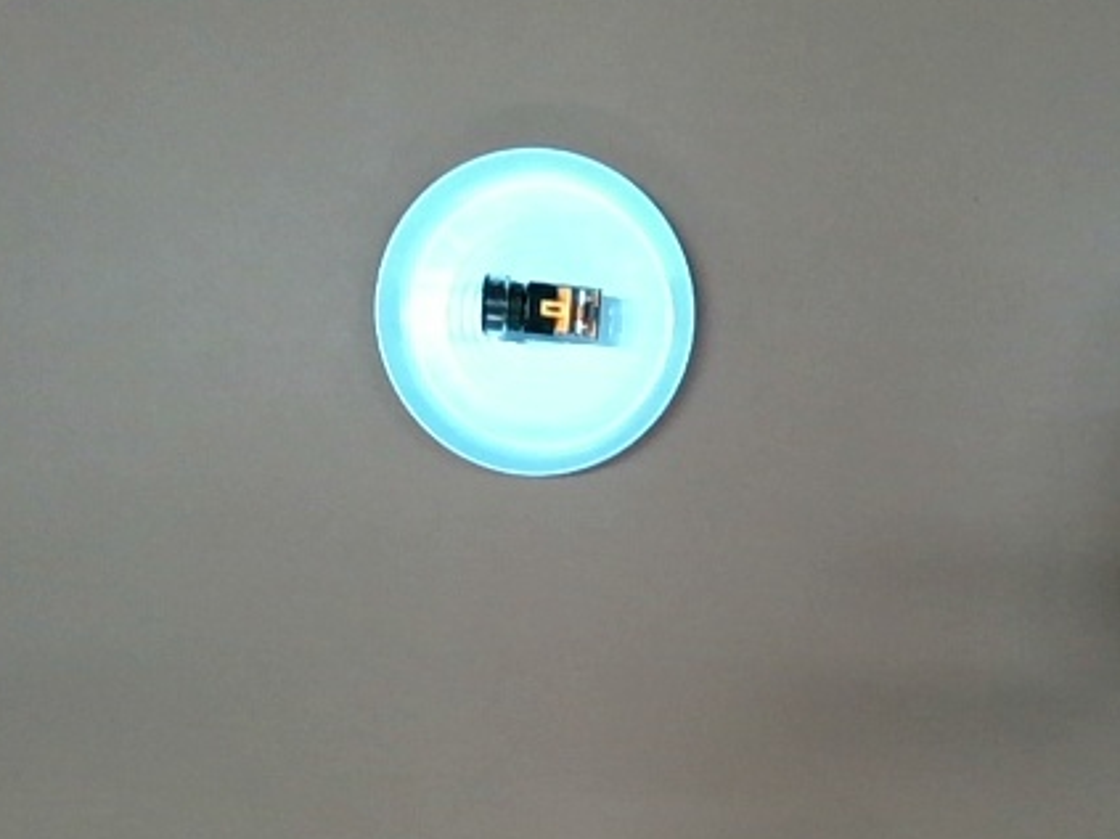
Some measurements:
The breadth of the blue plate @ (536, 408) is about 18.3 cm.
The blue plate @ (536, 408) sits 61.0 cm from the camera.
